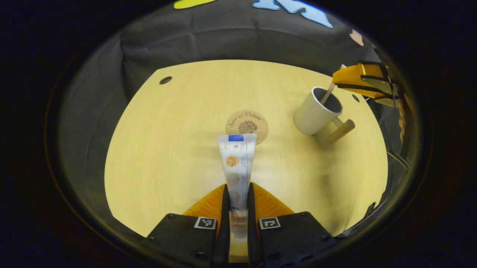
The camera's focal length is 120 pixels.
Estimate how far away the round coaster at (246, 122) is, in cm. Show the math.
Real size ≈ 12.2 cm
Edges: (228, 118), (268, 132)
Size in the image = sqrt((268 - 228)^2 + (132 - 118)^2) = 42 px
Depth = focal length * real size / size in the image = 120 * 12.2 / 42 = 34.9 cm
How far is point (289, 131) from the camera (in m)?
0.33
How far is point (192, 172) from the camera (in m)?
0.27
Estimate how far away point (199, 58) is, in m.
0.48
